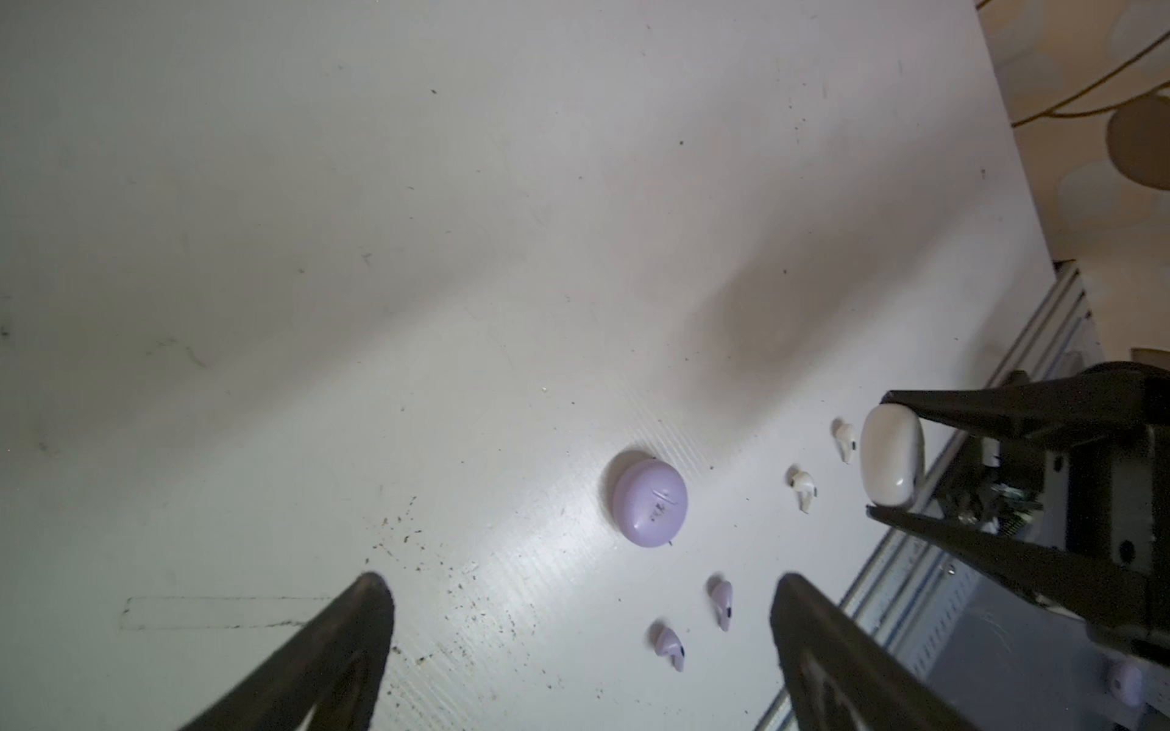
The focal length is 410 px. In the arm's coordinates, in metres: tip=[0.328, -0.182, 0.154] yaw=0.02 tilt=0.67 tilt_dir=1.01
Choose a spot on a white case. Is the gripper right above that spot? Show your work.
White case: at (891, 461)
Where the gripper would land: (476, 486)
Gap right in the image ≈ 0.168 m
Gap up in the image ≈ 0.016 m
Image right, in the arm's axes = (cos(yaw), sin(yaw)) = (cos(0.02), sin(0.02)) = (1.000, 0.020)
Image up, in the arm's axes = (-sin(yaw), cos(yaw)) = (-0.020, 1.000)
Move = gap right * image right + gap up * image up = 0.168 * (1.000, 0.020) + 0.016 * (-0.020, 1.000) = (0.168, 0.019) m
New position = tip + move = (0.328, -0.182) + (0.168, 0.019) = (0.496, -0.163) m
Distance to move = sqrt(0.168^2 + 0.019^2) = 0.169 m
Lined up (within 0.02 m)? 0.169 >= 0.02, so no
